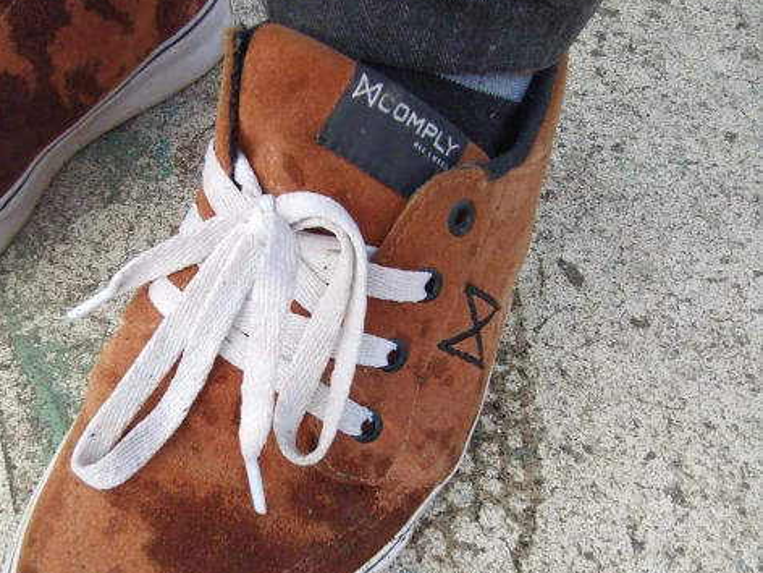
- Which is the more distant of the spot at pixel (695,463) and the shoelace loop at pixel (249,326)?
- The spot at pixel (695,463)
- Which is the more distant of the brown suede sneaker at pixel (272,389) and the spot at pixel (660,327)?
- The spot at pixel (660,327)
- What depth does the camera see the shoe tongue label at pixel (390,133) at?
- 28.1 centimetres
